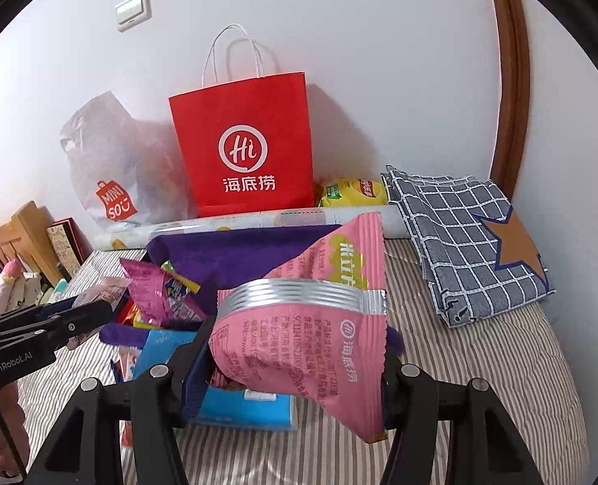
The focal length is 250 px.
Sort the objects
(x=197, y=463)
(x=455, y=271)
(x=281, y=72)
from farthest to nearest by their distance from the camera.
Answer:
(x=281, y=72)
(x=455, y=271)
(x=197, y=463)

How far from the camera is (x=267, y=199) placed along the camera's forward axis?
0.447 m

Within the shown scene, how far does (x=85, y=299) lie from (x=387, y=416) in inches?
8.16

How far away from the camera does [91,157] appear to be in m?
0.327

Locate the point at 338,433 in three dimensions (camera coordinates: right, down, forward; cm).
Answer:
(4.0, 17.6, 18.5)

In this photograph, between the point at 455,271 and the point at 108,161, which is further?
the point at 108,161

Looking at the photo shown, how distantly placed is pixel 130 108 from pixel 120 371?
0.530 meters

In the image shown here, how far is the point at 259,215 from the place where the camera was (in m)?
0.417

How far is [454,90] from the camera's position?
38.9 cm

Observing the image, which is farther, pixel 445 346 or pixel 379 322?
pixel 445 346

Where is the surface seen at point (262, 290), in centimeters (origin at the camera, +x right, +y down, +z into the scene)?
(-1.2, 1.6, 8.4)

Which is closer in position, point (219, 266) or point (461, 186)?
point (219, 266)

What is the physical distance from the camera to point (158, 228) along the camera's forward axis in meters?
0.423

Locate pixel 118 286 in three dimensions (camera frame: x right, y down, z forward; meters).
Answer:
(-0.140, 0.033, 0.159)

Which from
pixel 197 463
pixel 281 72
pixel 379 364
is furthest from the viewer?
pixel 281 72

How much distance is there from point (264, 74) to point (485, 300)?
51.9 cm

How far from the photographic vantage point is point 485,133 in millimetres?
432

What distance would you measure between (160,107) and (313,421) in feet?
1.980

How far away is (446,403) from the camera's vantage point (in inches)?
2.30

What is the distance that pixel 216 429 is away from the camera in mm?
188

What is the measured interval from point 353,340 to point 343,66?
48.7 centimetres

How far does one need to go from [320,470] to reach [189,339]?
0.579 ft

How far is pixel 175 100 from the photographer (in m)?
0.337
